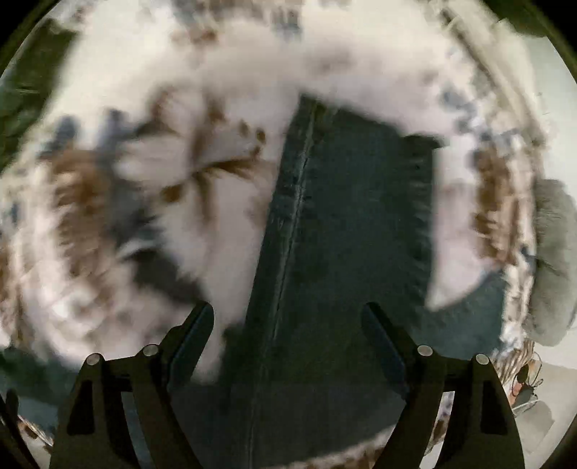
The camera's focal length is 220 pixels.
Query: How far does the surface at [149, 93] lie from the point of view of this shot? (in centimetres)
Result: Its depth is about 9.0 centimetres.
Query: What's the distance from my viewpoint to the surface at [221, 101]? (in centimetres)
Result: I'd say 9.7 centimetres.
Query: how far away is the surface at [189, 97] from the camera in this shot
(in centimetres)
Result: About 9.4 centimetres from the camera.
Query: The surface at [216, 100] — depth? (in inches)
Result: 3.8 inches.
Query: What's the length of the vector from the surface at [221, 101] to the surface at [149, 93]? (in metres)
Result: Roughly 0.050 metres in a straight line.
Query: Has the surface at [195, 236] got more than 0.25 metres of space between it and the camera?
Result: No.
